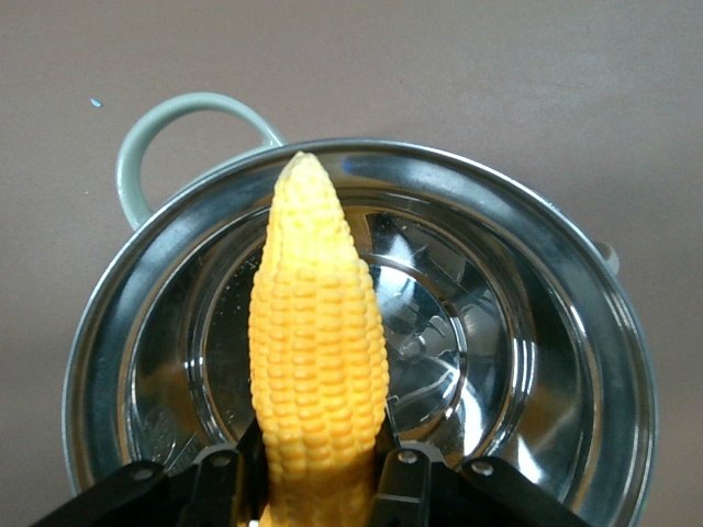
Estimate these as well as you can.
**Question:** Find the depth of the spot at (272, 56). [millimetres] Digits only.
**Answer:** 278

**Question:** Which is more close to camera, the spot at (560, 320) or the spot at (419, 370)?
**Answer:** spot at (560, 320)

**Question:** The spot at (158, 373) and the spot at (419, 370): distance? [millimetres] Digits only.
**Answer:** 136

**Question:** distance the spot at (272, 56) and the spot at (22, 33)
[millimetres] Digits only.
**Answer:** 170

**Question:** Compute the depth difference, the spot at (22, 33) minus the spot at (158, 373). [millimetres] Digits only.
**Answer:** 98

